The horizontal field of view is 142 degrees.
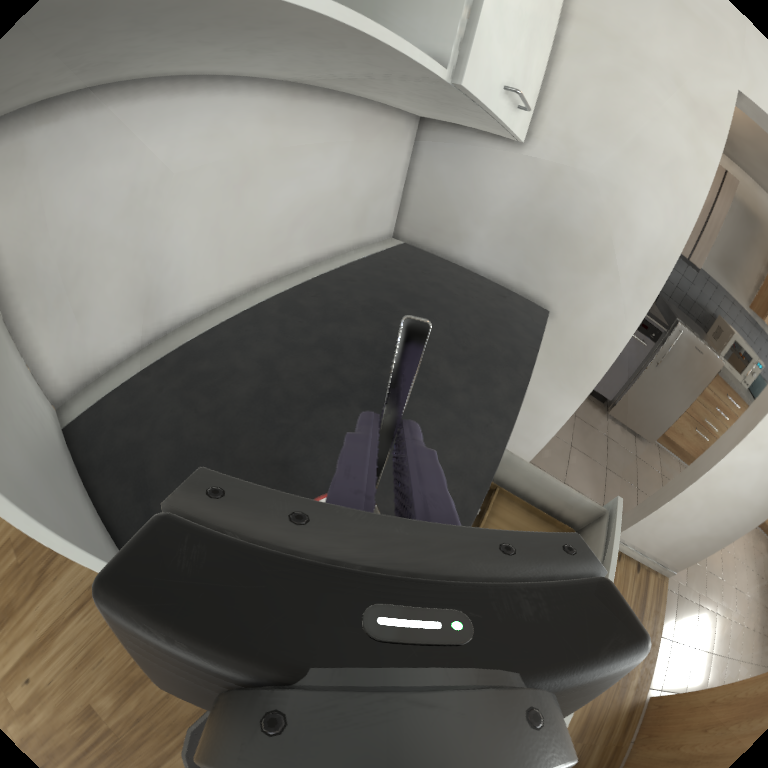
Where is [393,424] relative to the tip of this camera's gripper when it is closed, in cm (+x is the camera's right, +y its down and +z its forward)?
(0.4, -0.7, -0.7)

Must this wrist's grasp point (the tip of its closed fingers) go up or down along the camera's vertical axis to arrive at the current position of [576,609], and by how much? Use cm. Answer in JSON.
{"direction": "down", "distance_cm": 1.7}

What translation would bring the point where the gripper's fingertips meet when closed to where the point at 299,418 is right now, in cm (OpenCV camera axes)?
(-12.7, 2.1, 26.7)

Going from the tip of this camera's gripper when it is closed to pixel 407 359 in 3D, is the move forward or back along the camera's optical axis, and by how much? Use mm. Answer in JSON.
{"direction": "back", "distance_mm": 24}

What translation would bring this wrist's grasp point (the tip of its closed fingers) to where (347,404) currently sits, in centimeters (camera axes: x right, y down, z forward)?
(-5.9, 0.2, 30.4)

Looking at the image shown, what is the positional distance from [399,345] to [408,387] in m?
0.024

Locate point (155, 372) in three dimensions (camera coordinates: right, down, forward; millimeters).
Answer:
(-404, -20, 447)

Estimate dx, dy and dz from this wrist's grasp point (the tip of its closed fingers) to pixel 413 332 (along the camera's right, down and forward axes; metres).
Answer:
(0.013, -0.056, -0.030)

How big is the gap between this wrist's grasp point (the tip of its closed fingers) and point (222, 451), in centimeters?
30.7

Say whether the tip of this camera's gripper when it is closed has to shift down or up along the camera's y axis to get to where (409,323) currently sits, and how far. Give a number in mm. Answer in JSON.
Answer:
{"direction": "up", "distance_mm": 60}

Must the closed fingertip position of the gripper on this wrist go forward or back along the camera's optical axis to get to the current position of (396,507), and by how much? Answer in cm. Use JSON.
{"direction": "back", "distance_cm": 5.7}

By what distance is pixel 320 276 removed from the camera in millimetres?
772

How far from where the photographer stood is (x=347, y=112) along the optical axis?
560 mm

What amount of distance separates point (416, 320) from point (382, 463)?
91mm

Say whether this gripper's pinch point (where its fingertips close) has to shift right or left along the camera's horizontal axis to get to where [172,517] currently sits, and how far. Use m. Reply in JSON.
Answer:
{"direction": "left", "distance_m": 0.044}

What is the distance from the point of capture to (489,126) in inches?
23.00

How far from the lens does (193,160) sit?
36.5 cm

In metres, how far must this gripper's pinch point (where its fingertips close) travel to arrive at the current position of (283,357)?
0.402

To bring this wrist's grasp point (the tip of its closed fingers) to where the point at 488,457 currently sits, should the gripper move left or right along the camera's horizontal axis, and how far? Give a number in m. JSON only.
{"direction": "right", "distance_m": 0.164}
